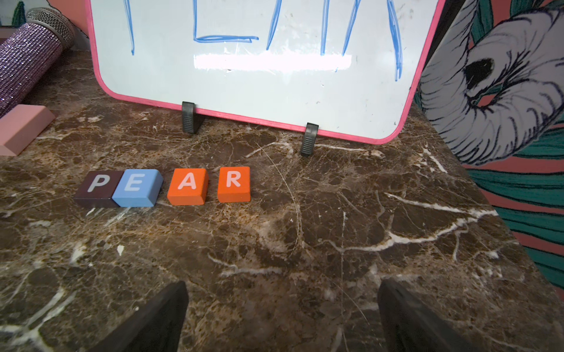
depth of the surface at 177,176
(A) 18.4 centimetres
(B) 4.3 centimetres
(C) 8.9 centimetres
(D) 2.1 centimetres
A
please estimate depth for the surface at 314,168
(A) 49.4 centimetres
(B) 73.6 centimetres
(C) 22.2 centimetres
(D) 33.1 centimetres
C
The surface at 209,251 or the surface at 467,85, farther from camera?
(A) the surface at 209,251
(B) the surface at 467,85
B
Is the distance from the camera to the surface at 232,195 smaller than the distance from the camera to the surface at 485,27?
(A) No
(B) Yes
B
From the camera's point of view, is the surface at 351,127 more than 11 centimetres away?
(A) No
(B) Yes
B
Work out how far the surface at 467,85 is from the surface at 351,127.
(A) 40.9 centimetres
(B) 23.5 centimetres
B
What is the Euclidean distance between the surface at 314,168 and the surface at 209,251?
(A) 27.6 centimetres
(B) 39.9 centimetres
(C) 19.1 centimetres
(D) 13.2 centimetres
D
